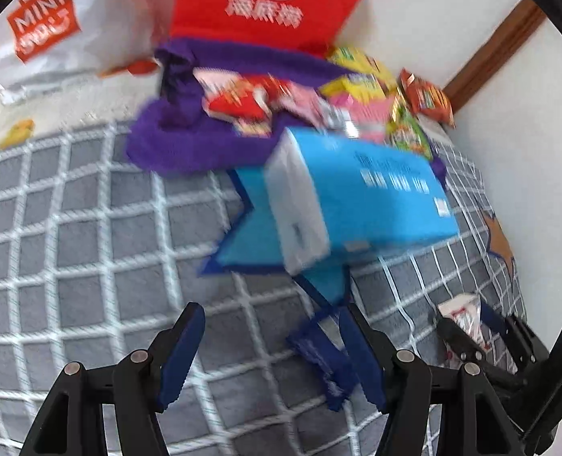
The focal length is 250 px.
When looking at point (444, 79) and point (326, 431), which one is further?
point (444, 79)

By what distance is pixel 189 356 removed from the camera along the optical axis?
0.277ft

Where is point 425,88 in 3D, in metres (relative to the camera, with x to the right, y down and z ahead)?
(0.339, -0.330, 0.439)

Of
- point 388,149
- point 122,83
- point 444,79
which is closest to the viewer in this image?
point 388,149

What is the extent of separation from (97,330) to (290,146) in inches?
6.48

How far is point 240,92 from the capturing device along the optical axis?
17.9 cm

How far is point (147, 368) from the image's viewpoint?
6.2 centimetres

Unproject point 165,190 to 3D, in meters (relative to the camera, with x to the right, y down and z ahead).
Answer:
(-0.082, -0.028, 0.162)

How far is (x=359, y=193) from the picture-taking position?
0.468 ft

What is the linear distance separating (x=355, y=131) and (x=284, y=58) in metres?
0.183

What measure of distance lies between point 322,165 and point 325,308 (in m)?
0.092

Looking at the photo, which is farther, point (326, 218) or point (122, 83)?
point (122, 83)

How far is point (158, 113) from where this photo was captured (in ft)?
0.479

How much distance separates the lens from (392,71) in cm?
45.9

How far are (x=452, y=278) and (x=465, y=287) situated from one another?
0.032 meters

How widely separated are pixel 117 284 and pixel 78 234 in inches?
1.84

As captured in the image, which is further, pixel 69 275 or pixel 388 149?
pixel 388 149

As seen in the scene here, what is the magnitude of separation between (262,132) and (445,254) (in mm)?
241

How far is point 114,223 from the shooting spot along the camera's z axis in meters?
0.138

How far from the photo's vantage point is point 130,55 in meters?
0.211

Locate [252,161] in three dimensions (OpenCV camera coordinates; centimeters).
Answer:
(-2.0, -4.9, 17.8)

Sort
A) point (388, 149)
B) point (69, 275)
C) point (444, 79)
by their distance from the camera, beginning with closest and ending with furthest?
point (69, 275)
point (388, 149)
point (444, 79)

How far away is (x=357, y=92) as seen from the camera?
0.228 metres
